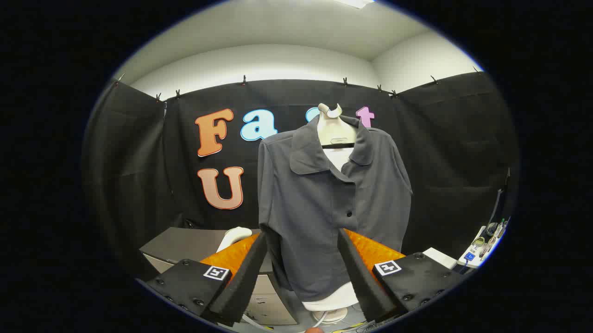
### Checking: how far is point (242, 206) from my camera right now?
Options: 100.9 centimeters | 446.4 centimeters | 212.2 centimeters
100.9 centimeters

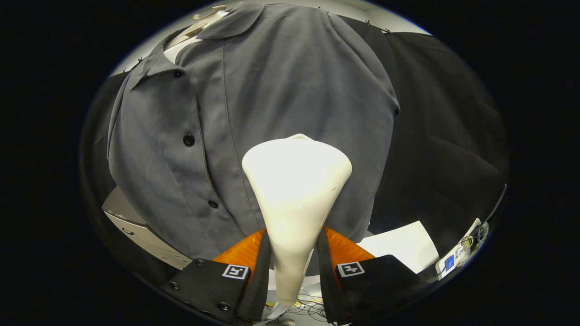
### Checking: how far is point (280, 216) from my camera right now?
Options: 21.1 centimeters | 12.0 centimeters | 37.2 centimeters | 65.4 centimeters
12.0 centimeters

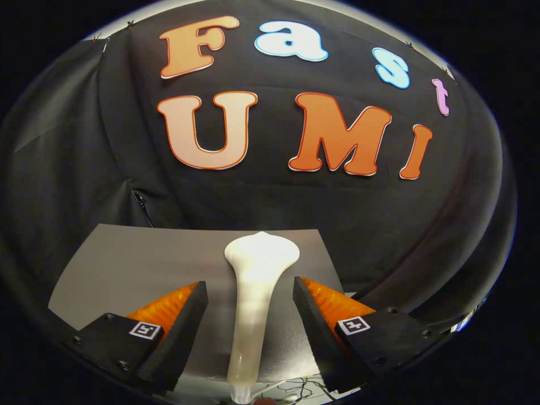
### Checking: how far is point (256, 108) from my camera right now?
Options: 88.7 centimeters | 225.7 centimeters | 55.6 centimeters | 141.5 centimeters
55.6 centimeters

